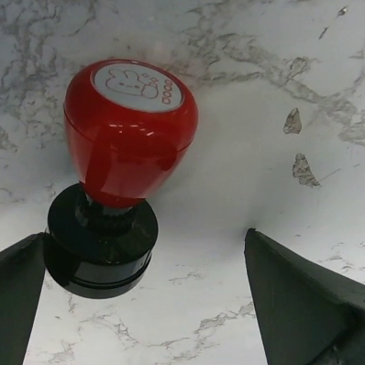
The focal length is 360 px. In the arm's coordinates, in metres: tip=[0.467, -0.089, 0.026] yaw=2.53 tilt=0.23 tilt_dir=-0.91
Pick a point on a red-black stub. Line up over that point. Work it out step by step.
Red-black stub: at (125, 155)
Spot straight below the gripper: (145, 237)
Offset right in the image: about 0.001 m
Offset up in the image: about 0.064 m
Image right, in the arm's axes = (cos(yaw), sin(yaw)) = (cos(2.53), sin(2.53)) = (-0.819, 0.574)
Image up, in the arm's axes = (-sin(yaw), cos(yaw)) = (-0.574, -0.819)
Move = offset right * image right + offset up * image up = 0.001 * (-0.819, 0.574) + 0.064 * (-0.574, -0.819) = (-0.038, -0.052) m
New position = tip + move = (0.467, -0.089) + (-0.038, -0.052) = (0.429, -0.141) m
Length of the move = sqrt((-0.038)^2 + (-0.052)^2) = 0.064 m
Lined up before the move (within 0.02 m)? 0.064 >= 0.02, so no
